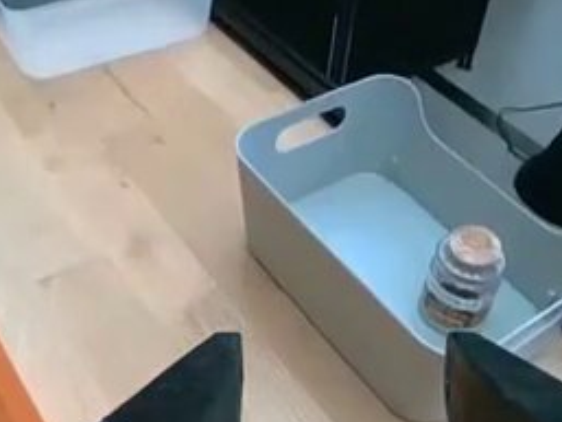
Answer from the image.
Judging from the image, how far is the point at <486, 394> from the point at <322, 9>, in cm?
About 169.0 centimetres, straight-line.
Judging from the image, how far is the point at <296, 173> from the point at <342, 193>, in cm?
About 4.5 centimetres, straight-line.
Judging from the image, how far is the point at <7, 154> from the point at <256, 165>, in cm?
About 19.8 centimetres, straight-line.
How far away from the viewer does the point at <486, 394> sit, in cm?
8.5 centimetres.
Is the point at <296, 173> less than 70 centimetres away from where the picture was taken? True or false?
True
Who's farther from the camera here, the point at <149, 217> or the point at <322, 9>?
Looks like the point at <322, 9>.
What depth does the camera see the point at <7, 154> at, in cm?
Looks like 51.6 centimetres.
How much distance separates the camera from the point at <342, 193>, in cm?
I'd estimate 50.3 centimetres.
